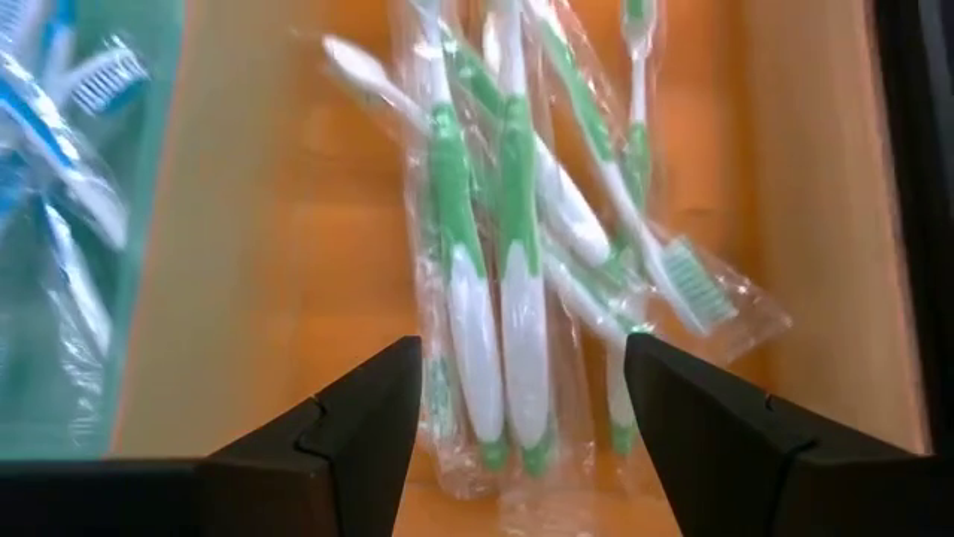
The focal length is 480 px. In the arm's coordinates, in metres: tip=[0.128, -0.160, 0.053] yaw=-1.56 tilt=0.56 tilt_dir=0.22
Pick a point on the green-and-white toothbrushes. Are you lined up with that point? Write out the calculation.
Green-and-white toothbrushes: pixel (507, 254)
Where the gripper would land: (538, 352)
Error right in the image ≈ -0.010 m
Error up in the image ≈ 0.031 m
Image right, in the arm's axes = (cos(yaw), sin(yaw)) = (cos(-1.56), sin(-1.56)) = (0.011, -1.000)
Image up, in the arm's axes = (-sin(yaw), cos(yaw)) = (1.000, 0.011)
Move = error right × image right + error up × image up = -0.010 × (0.011, -1.000) + 0.031 × (1.000, 0.011) = (0.031, 0.010) m
Goal = tip + move = (0.128, -0.160) + (0.031, 0.010) = (0.159, -0.150) m
Length of the move = √(0.031² + 0.010²) = 0.033 m
Lined up (within 0.02 m)? 0.033 ≥ 0.02, so no
